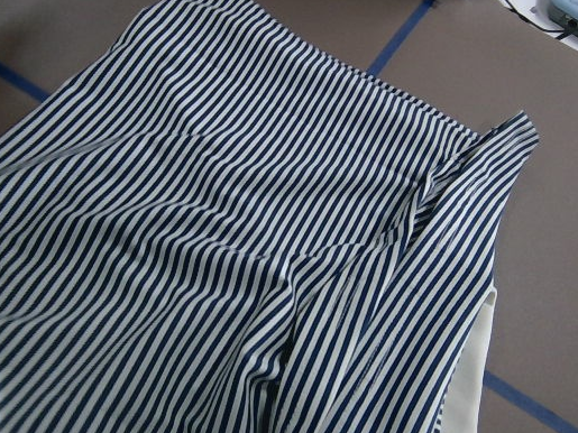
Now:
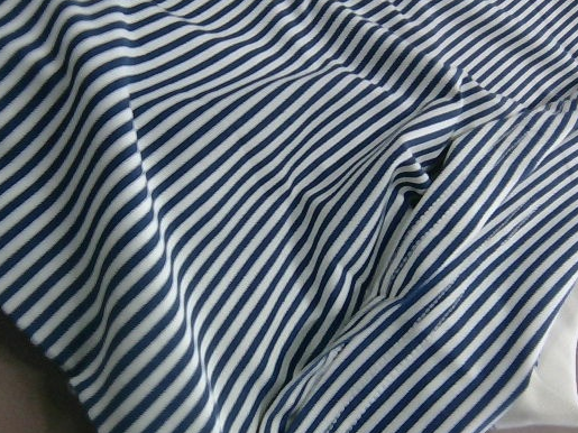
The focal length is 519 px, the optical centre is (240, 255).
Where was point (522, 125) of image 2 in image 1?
[354, 275]
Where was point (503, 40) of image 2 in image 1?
[327, 190]
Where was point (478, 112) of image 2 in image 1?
[315, 278]
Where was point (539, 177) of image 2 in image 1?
[386, 312]
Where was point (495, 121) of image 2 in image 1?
[332, 278]
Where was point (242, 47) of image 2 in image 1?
[96, 317]
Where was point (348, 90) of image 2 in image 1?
[194, 314]
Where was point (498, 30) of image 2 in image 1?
[321, 183]
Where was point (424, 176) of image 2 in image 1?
[275, 370]
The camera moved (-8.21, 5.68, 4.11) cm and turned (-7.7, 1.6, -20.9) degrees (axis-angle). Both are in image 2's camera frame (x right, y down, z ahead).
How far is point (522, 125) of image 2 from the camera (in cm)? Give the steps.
Same point in image 1: (354, 275)
Lens distortion: small
With the camera's turn undone = (354, 275) rotated by (7.7, -1.6, 20.9) degrees = (337, 243)
Disparity in x = 337 − 522 = -185 px
Pixels from centre = 337 − 240 = 97 px
Depth = (focal length × move right − pixels from centre × move ahead) / disparity = (519 × (-8.21) − 97 × 4.11) / (-185) = (-4260.99 − 398.67) / (-185) = -4659.66 / (-185) = 25.2 cm
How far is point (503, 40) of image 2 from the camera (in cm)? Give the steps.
Same point in image 1: (327, 190)
Lens distortion: small
With the camera's turn undone = (327, 190) rotated by (7.7, -1.6, 20.9) degrees = (345, 153)
Disparity in x = 345 − 503 = -158 px
Pixels from centre = 345 − 240 = 105 px
Depth = (focal length × move right − pixels from centre × move ahead) / disparity = (519 × (-8.21) − 105 × 4.11) / (-158) = (-4260.99 − 431.55) / (-158) = -4692.54 / (-158) = 29.7 cm
